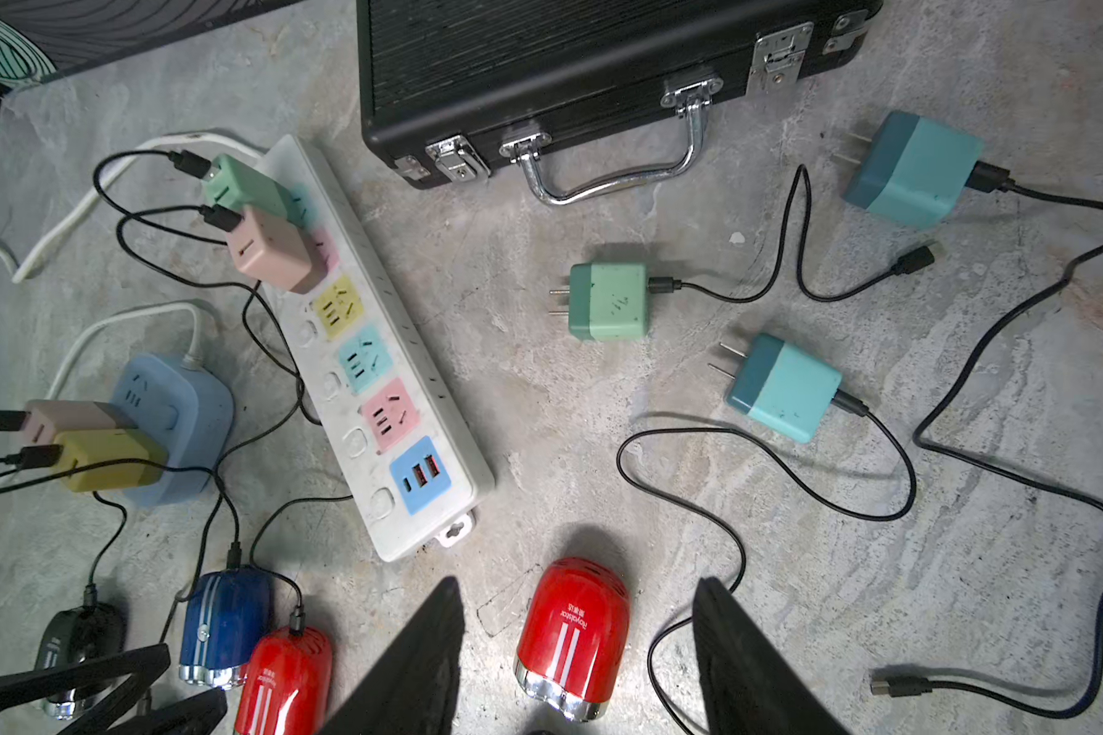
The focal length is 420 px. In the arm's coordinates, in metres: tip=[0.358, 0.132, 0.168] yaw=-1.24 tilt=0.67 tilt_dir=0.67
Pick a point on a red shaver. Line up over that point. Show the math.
Red shaver: pixel (579, 612)
Going straight down, the gripper lands at: (641, 501)
Offset right in the picture ≈ -0.031 m
Offset up in the picture ≈ -0.052 m
Picture right, in the arm's axes = (cos(yaw), sin(yaw)) = (cos(-1.24), sin(-1.24)) = (0.325, -0.946)
Picture up, in the arm's axes = (-sin(yaw), cos(yaw)) = (0.946, 0.325)
Move = offset right · picture right + offset up · picture up = -0.031 · (0.325, -0.946) + (-0.052) · (0.946, 0.325) = (-0.059, 0.012) m
Target = tip + move = (0.358, 0.132) + (-0.059, 0.012) = (0.299, 0.144) m
Length of the move = √((-0.059)² + 0.012²) = 0.060 m
Lined up before moving (within 0.02 m)? 0.060 ≥ 0.02, so no
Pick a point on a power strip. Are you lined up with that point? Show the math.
Power strip: pixel (419, 476)
Going straight down, the gripper lands at: (641, 501)
Offset right in the picture ≈ -0.134 m
Offset up in the picture ≈ 0.013 m
Picture right, in the arm's axes = (cos(yaw), sin(yaw)) = (cos(-1.24), sin(-1.24)) = (0.325, -0.946)
Picture up, in the arm's axes = (-sin(yaw), cos(yaw)) = (0.946, 0.325)
Move = offset right · picture right + offset up · picture up = -0.134 · (0.325, -0.946) + 0.013 · (0.946, 0.325) = (-0.031, 0.131) m
Target = tip + move = (0.358, 0.132) + (-0.031, 0.131) = (0.327, 0.263) m
Length of the move = √((-0.031)² + 0.131²) = 0.135 m
Lined up (within 0.02 m)? 0.135 ≥ 0.02, so no
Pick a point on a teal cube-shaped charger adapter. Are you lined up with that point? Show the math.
Teal cube-shaped charger adapter: pixel (784, 386)
Going straight down, the gripper lands at: (641, 501)
Offset right in the picture ≈ 0.078 m
Offset up in the picture ≈ 0.061 m
Picture right, in the arm's axes = (cos(yaw), sin(yaw)) = (cos(-1.24), sin(-1.24)) = (0.325, -0.946)
Picture up, in the arm's axes = (-sin(yaw), cos(yaw)) = (0.946, 0.325)
Move = offset right · picture right + offset up · picture up = 0.078 · (0.325, -0.946) + 0.061 · (0.946, 0.325) = (0.083, -0.054) m
Target = tip + move = (0.358, 0.132) + (0.083, -0.054) = (0.441, 0.078) m
Length of the move = √(0.083² + (-0.054)²) = 0.099 m
Lined up (within 0.02 m)? 0.099 ≥ 0.02, so no
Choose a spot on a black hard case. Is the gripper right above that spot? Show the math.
Black hard case: pixel (468, 68)
Going straight down, the gripper lands at: (641, 501)
Offset right in the picture ≈ -0.090 m
Offset up in the picture ≈ 0.237 m
Picture right, in the arm's axes = (cos(yaw), sin(yaw)) = (cos(-1.24), sin(-1.24)) = (0.325, -0.946)
Picture up, in the arm's axes = (-sin(yaw), cos(yaw)) = (0.946, 0.325)
Move = offset right · picture right + offset up · picture up = -0.090 · (0.325, -0.946) + 0.237 · (0.946, 0.325) = (0.195, 0.162) m
Target = tip + move = (0.358, 0.132) + (0.195, 0.162) = (0.553, 0.294) m
Length of the move = √(0.195² + 0.162²) = 0.254 m
Lined up (within 0.02 m)? 0.254 ≥ 0.02, so no
